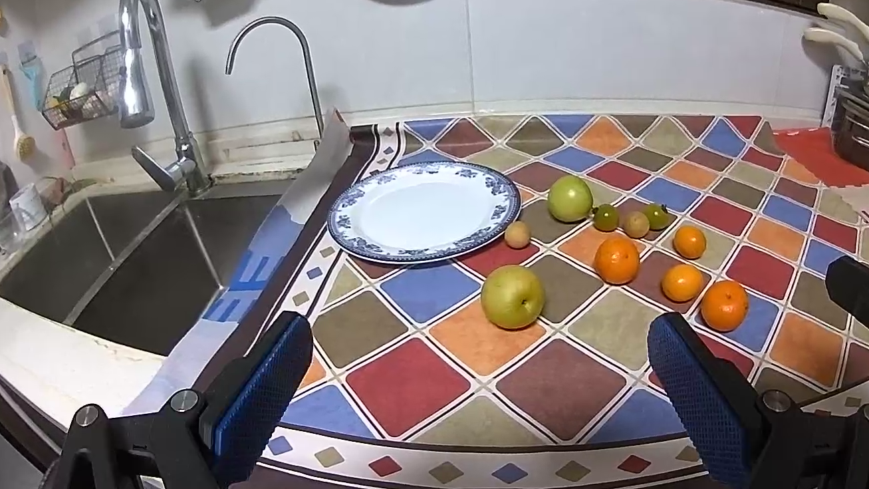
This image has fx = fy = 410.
### Tell me the distance from the camera to the blue-rimmed plate.
0.46 m.

### Any idea how wide the yellow-green apple at <513, 297> is?
0.05 m.

### Report the depth value at the small tan fruit.
0.39 m.

### Estimate depth: the patterned counter mat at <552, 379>.
0.26 m.

### How wide do my fingers need to spread to hold the green apple at <570, 197>?
0.05 m.

### Give the depth of the yellow-green apple at <513, 297> relative to the camera.
0.29 m.

